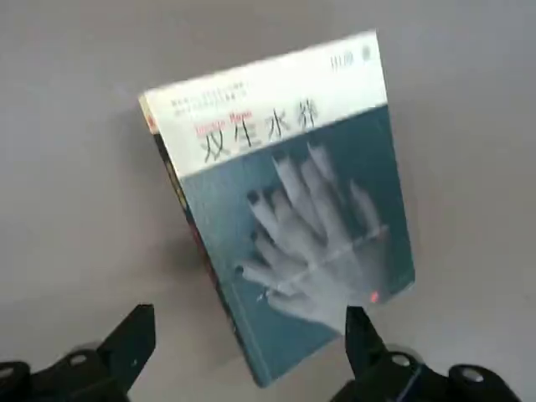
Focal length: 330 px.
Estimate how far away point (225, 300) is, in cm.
21.0
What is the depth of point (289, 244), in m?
0.228
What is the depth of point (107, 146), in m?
0.210
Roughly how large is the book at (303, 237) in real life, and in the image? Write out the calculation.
Physical size ≈ 20.8 cm
Edges: (256, 62), (330, 339)
Apparent size = √((330 - 256)² + (339 - 62)²) = 287 px
